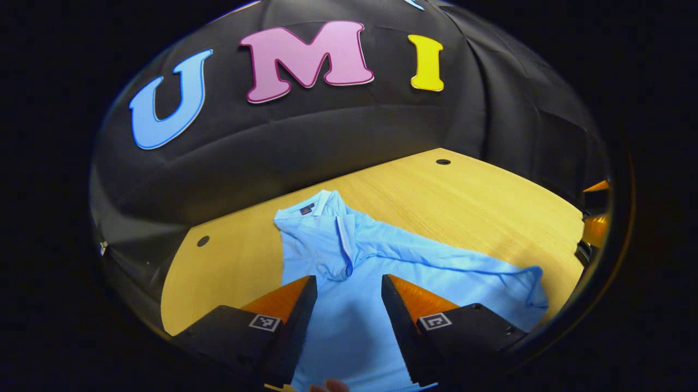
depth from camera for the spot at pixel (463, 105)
I'd estimate 53.7 cm.
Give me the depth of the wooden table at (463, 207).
The camera is 31.8 cm from the wooden table at (463, 207).
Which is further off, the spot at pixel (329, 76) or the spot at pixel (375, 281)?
The spot at pixel (329, 76) sits farther back.
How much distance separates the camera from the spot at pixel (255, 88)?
I'd estimate 28.2 cm.
